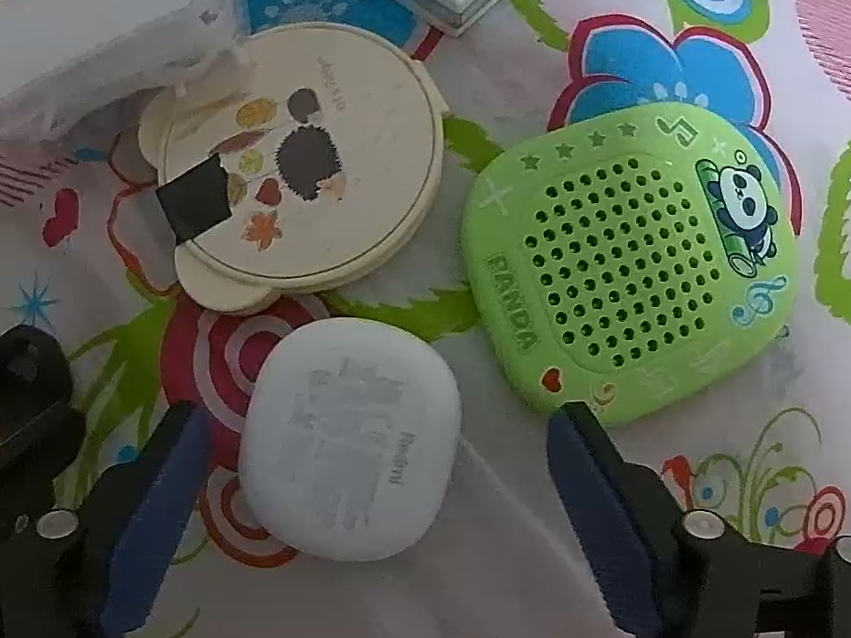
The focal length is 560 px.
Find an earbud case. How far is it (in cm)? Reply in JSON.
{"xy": [352, 440], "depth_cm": 10.9}
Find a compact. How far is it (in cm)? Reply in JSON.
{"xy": [292, 179], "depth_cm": 13.4}
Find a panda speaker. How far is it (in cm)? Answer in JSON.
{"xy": [631, 261], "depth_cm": 12.4}
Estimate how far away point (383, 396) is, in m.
0.111
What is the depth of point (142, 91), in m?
0.152
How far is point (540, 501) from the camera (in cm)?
12.1
